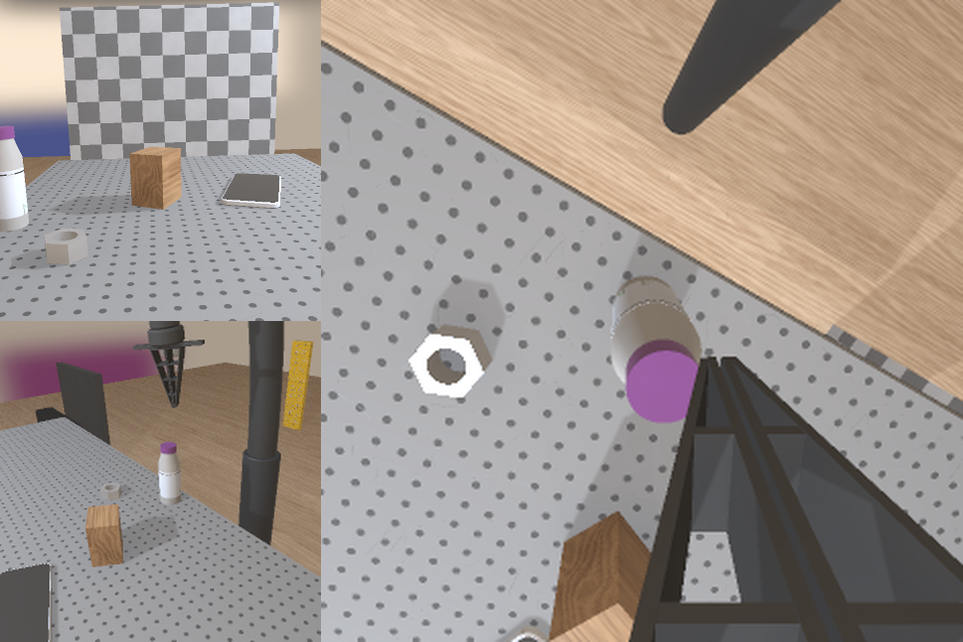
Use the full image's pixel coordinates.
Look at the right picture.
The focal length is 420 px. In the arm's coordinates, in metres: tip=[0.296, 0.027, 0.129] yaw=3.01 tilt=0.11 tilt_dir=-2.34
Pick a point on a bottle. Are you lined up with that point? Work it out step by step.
Bottle: pixel (660, 357)
Spot straight below the gripper: (650, 260)
Error right in the image ~ -0.006 m (measured in the arm's xy plane; from this camera angle, the point appears right of the landing spot)
Error up in the image ~ -0.018 m
Image right, in the arm's axes = (cos(yaw), sin(yaw)) = (cos(3.01), sin(3.01)) = (-0.991, 0.131)
Image up, in the arm's axes = (-sin(yaw), cos(yaw)) = (-0.131, -0.991)
Move = error right * image right + error up * image up = -0.006 * (-0.991, 0.131) + (-0.018) * (-0.131, -0.991) = (0.008, 0.017) m
Goal = tip + move = (0.296, 0.027) + (0.008, 0.017) = (0.304, 0.044) m
Length of the move = sqrt(0.008**2 + 0.017**2) = 0.019 m
Lined up (within 0.02 m)? 0.019 < 0.02, so yes
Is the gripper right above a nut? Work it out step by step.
Nut: pixel (442, 374)
Spot straight below the gripper: (650, 260)
Error right in the image ~ -0.135 m
Error up in the image ~ -0.068 m
Image right, in the arm's axes = (cos(yaw), sin(yaw)) = (cos(3.01), sin(3.01)) = (-0.991, 0.131)
Image up, in the arm's axes = (-sin(yaw), cos(yaw)) = (-0.131, -0.991)
Move = error right * image right + error up * image up = -0.135 * (-0.991, 0.131) + (-0.068) * (-0.131, -0.991) = (0.143, 0.050) m
Goal = tip + move = (0.296, 0.027) + (0.143, 0.050) = (0.439, 0.077) m
Length of the move = sqrt(0.143**2 + 0.050**2) = 0.151 m
Lined up (within 0.02 m)? 0.151 >= 0.02, so no
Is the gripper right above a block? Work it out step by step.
Block: pixel (599, 600)
Spot straight below the gripper: (650, 260)
Error right in the image ~ -0.038 m
Error up in the image ~ -0.193 m
Image right, in the arm's axes = (cos(yaw), sin(yaw)) = (cos(3.01), sin(3.01)) = (-0.991, 0.131)
Image up, in the arm's axes = (-sin(yaw), cos(yaw)) = (-0.131, -0.991)
Move = error right * image right + error up * image up = -0.038 * (-0.991, 0.131) + (-0.193) * (-0.131, -0.991) = (0.063, 0.186) m
Goal = tip + move = (0.296, 0.027) + (0.063, 0.186) = (0.359, 0.213) m
Length of the move = sqrt(0.063**2 + 0.186**2) = 0.196 m
Lined up (within 0.02 m)? 0.196 >= 0.02, so no
